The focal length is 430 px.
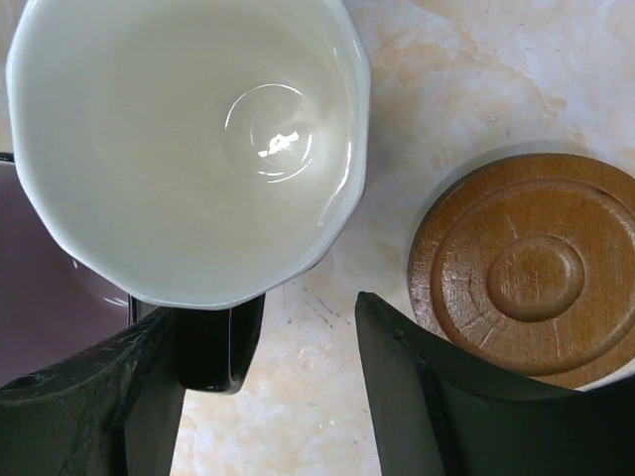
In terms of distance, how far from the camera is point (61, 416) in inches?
2.20

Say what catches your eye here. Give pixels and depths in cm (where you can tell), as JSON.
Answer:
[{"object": "white mug", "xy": [188, 139]}, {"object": "brown saucer", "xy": [544, 269], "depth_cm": 19.5}]

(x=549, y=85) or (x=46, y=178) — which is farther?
(x=549, y=85)

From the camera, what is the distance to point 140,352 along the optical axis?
0.090m

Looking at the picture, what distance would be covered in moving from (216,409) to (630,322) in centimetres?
20.4

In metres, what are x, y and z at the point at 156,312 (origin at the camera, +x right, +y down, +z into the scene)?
(-0.045, 0.021, 0.117)

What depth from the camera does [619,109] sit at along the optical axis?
185mm

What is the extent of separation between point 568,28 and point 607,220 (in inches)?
3.17

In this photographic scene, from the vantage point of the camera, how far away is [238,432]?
235 millimetres

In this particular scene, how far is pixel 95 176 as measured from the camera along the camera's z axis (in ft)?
0.346

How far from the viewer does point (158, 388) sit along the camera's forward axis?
0.100 meters

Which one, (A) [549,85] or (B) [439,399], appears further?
(A) [549,85]

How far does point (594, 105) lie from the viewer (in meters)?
0.185

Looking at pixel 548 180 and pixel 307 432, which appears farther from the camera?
pixel 307 432

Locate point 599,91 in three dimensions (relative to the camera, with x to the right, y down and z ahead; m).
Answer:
(0.116, -0.060, 0.184)

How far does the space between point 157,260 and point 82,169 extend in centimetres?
3.0

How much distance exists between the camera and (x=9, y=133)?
0.689 feet

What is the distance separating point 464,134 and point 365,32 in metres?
0.062
